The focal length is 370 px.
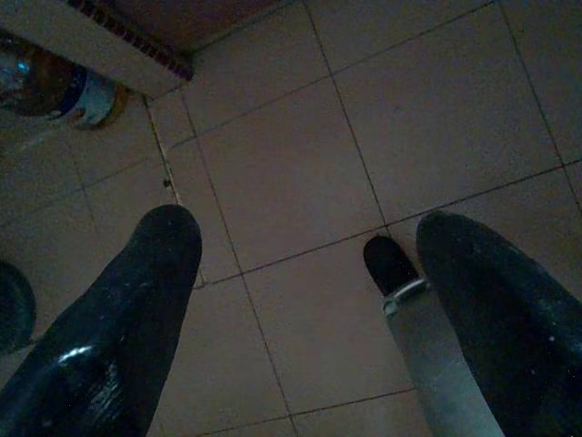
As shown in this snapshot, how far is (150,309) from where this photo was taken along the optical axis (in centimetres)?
6.7

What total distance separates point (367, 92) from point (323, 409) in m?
0.592

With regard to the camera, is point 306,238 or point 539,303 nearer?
point 539,303

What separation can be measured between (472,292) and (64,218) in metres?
0.923

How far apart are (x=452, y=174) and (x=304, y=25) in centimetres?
38.0

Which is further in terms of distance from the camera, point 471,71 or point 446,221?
point 471,71

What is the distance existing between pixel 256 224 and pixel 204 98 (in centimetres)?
27.0

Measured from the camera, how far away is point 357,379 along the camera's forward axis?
0.683 meters

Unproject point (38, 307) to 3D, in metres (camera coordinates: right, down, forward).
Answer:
(-0.590, 0.206, 0.850)

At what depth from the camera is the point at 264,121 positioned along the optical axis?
2.309 feet

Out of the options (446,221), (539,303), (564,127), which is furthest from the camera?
(564,127)

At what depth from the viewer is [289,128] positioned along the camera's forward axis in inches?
27.29

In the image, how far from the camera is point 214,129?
727 millimetres

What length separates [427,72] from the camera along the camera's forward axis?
0.635 m

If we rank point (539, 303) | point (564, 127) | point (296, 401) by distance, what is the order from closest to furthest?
point (539, 303) < point (564, 127) < point (296, 401)

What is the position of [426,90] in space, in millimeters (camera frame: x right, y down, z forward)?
(227, -219, 636)

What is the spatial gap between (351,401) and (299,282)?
0.239m

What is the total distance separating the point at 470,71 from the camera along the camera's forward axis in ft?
2.032

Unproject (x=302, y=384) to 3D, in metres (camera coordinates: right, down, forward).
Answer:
(0.016, 0.319, 0.709)

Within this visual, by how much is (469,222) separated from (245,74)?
2.274 feet

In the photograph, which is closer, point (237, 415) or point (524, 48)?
point (524, 48)

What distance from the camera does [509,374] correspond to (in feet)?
0.218

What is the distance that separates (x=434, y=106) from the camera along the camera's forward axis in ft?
2.081
